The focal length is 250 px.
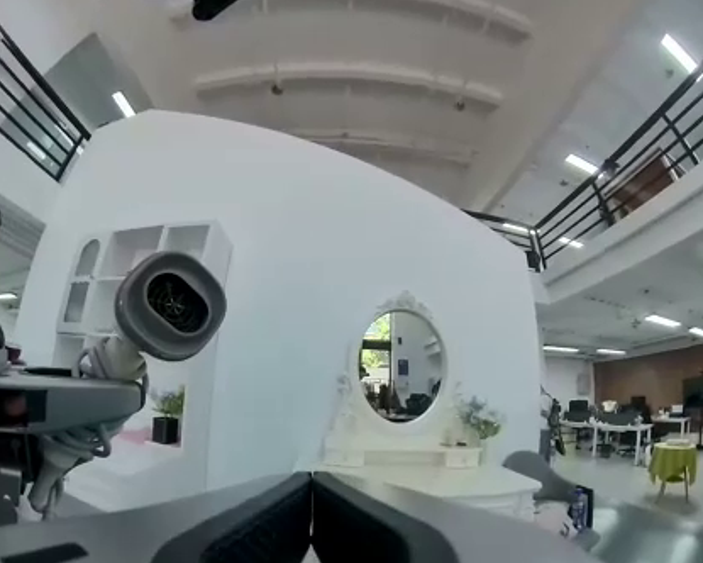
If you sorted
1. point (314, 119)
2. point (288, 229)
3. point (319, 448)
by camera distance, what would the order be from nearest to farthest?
point (319, 448)
point (288, 229)
point (314, 119)

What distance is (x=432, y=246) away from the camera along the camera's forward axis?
155.1 centimetres

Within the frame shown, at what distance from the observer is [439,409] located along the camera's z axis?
3.755 ft

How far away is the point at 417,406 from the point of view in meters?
1.181

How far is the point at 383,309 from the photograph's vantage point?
1306 millimetres

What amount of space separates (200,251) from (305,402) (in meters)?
0.950

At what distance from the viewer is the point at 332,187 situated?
1.674 meters

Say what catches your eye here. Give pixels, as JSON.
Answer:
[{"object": "oval mirror", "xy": [400, 360]}]

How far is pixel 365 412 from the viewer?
3.631ft

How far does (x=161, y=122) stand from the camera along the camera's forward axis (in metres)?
1.933

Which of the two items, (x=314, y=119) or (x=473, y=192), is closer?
(x=314, y=119)

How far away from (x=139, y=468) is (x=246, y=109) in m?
5.895

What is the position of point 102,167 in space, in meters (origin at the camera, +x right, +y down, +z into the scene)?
(-2.166, -1.207, 1.691)

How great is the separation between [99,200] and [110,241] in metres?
0.829

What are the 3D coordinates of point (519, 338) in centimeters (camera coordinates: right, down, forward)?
(99.6, 28.7, 138.4)

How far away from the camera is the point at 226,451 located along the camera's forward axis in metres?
0.982

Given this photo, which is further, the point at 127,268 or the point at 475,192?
the point at 475,192

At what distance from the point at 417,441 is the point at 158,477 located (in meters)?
1.189
